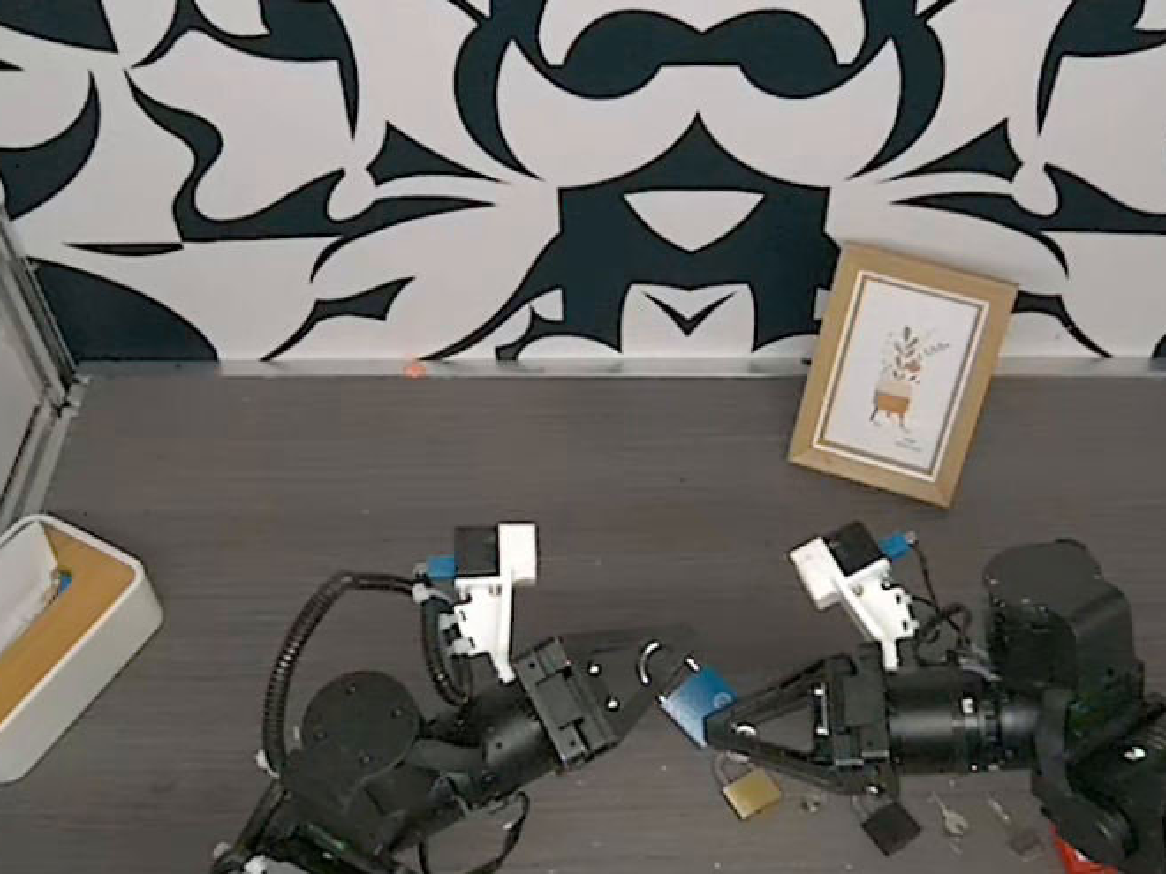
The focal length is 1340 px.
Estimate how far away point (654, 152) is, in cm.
111.9
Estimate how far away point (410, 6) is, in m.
1.01
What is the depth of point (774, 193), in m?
1.16
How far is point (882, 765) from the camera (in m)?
0.68
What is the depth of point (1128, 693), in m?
0.66
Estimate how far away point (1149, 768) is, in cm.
62.5
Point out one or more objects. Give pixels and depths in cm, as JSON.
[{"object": "wooden picture frame", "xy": [903, 364], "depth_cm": 111.7}]
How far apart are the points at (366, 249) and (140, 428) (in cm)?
27.3
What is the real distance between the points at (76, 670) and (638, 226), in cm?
58.6
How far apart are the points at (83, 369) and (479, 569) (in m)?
0.70
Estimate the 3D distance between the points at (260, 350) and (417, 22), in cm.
38.1
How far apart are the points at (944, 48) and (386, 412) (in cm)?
57.4
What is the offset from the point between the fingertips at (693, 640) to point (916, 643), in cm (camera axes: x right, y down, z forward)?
12.3, 0.1, -1.4
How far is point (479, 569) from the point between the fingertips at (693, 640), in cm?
12.7
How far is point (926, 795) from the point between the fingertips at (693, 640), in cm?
30.8
